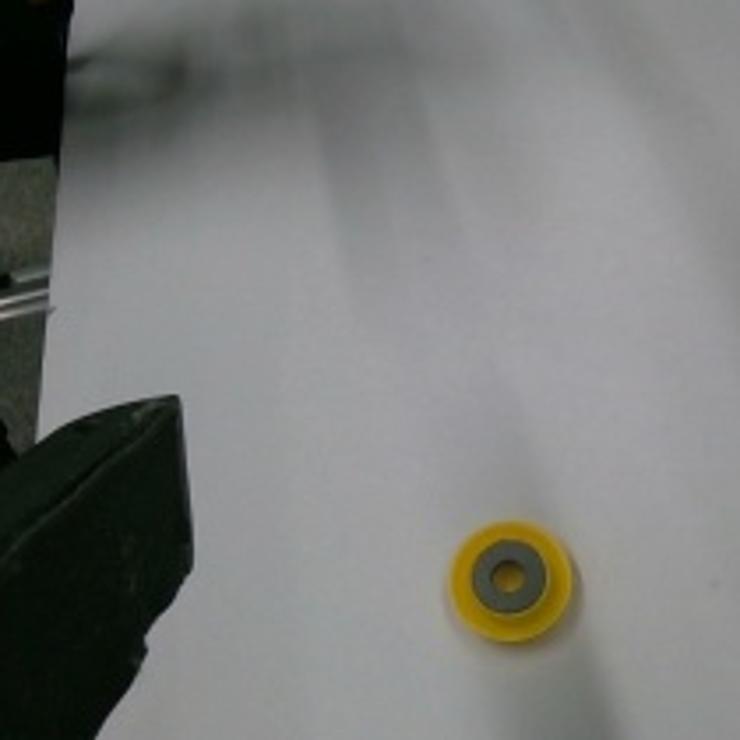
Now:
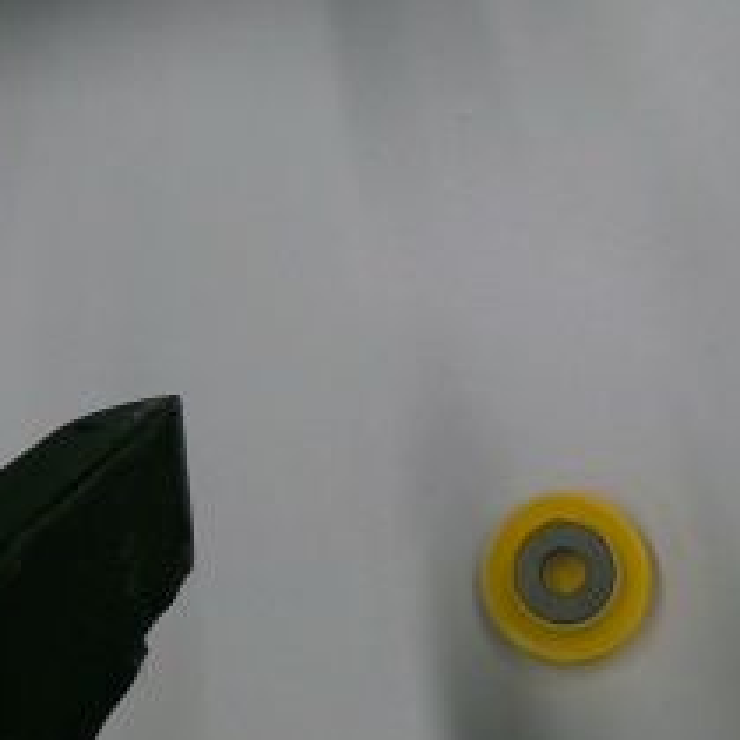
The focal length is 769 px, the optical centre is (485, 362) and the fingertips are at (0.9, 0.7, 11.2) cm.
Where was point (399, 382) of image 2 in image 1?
[380, 445]
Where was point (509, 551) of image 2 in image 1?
[467, 562]
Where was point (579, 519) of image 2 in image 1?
[521, 539]
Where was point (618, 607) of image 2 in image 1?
[549, 601]
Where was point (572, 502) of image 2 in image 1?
[516, 528]
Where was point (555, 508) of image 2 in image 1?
[503, 532]
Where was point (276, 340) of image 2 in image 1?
[281, 416]
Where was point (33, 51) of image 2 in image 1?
[95, 209]
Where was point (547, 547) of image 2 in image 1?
[497, 559]
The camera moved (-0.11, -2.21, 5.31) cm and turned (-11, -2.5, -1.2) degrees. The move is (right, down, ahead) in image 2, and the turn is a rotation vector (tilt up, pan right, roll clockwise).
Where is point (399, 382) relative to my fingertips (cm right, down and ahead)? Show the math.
Match in image 1: (380, 445)
Lens distortion: small
Corrected for the turn = (380, 445) rotated by (11, 2.5, 1.2) degrees = (414, 295)
Shift in y = 295 - 382 = -87 px
Pixels from centre = 295 - 362 = -67 px
Depth = (focal length * move down - pixels from centre * move ahead) / shift = (769 * (-2.21) - (-67) * 5.31) / (-87) = (-1699.49 - (-355.77)) / (-87) = -1343.72 / (-87) = 15.4 cm
Right of the camera = (x - centre x) * depth / focal length = (399 - 485) * 15.4 / 769 = -1.7 cm
Down from the camera = (y - centre y) * depth / focal length = (382 - 362) * 15.4 / 769 = 0.4 cm
Offset = (right, down, depth) - fingertips = (-1.7, 0.4, 15.4) - (0.9, 0.7, 11.2) = (-2.6, -0.3, 4.2) cm
Between the fingers? no
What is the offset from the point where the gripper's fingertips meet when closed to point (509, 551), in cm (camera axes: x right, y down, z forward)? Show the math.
Match in image 1: (467, 562)
Lens distortion: small
Corrected for the turn = (467, 562) rotated by (11, 2.5, 1.2) degrees = (498, 410)
Shift in y = 410 - 551 = -141 px
Pixels from centre = 410 - 362 = 48 px
Depth = (focal length * move down - pixels from centre * move ahead) / shift = (769 * (-2.21) - 48 * 5.31) / (-141) = (-1699.49 - 254.88) / (-141) = -1954.37 / (-141) = 13.9 cm
Right of the camera = (x - centre x) * depth / focal length = (509 - 485) * 13.9 / 769 = 0.4 cm
Down from the camera = (y - centre y) * depth / focal length = (551 - 362) * 13.9 / 769 = 3.4 cm
Offset = (right, down, depth) - fingertips = (0.4, 3.4, 13.9) - (0.9, 0.7, 11.2) = (-0.5, 2.7, 2.7) cm
Between the fingers? no
